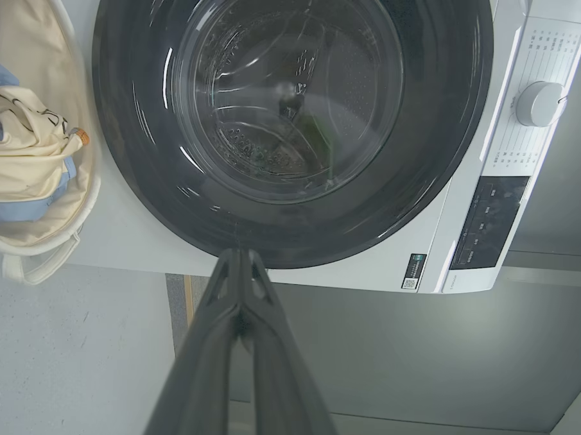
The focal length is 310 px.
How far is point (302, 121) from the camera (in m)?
0.465
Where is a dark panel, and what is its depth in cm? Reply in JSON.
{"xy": [487, 219], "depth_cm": 46.6}
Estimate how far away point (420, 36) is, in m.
0.378
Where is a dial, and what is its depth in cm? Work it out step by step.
Position in the image: (539, 102)
Endpoints: (533, 126), (541, 81)
Span in the image = √((541 - 533)² + (126 - 81)²) = 46 px
Physical span ≈ 5.6 cm
Depth = focal length × physical span / span in the image = 310 × 5.6 / 46 = 37.7 cm
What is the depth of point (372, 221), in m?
0.453
